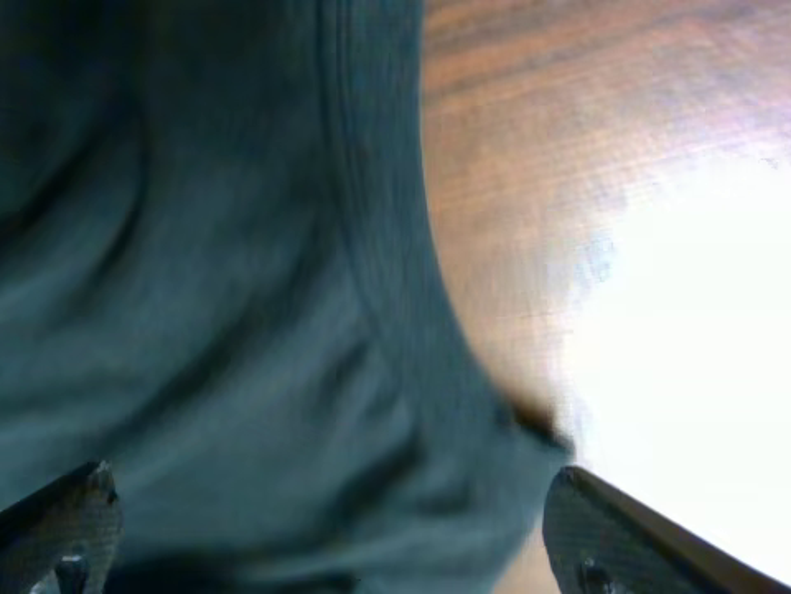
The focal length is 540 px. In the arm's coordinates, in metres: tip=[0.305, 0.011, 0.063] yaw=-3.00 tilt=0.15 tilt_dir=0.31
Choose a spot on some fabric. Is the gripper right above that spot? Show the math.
Fabric: pixel (126, 282)
Going straight down, the gripper lands at: (368, 305)
Error right in the image ≈ -0.076 m
Error up in the image ≈ 0.003 m
Image right, in the arm's axes = (cos(yaw), sin(yaw)) = (cos(-3.00), sin(-3.00)) = (-0.990, -0.141)
Image up, in the arm's axes = (-sin(yaw), cos(yaw)) = (0.141, -0.990)
Move = error right × image right + error up × image up = -0.076 × (-0.990, -0.141) + 0.003 × (0.141, -0.990) = (0.076, 0.008) m
New position = tip + move = (0.305, 0.011) + (0.076, 0.008) = (0.381, 0.019) m
Distance to move = √(0.076² + 0.008²) = 0.076 m
Lined up (within 0.02 m)? 0.076 ≥ 0.02, so no
